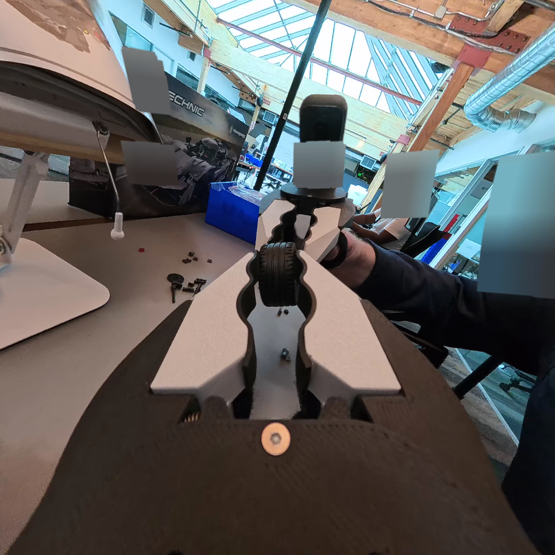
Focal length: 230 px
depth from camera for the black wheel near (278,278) ~0.14 m
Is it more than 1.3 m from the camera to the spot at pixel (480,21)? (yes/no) Yes
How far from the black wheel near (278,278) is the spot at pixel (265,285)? ~0.01 m
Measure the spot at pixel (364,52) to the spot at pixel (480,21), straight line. ~2.56 m
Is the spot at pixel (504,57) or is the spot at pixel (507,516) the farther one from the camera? The spot at pixel (504,57)
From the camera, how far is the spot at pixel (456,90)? ~3.09 m
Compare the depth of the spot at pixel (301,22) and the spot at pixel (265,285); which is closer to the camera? The spot at pixel (265,285)
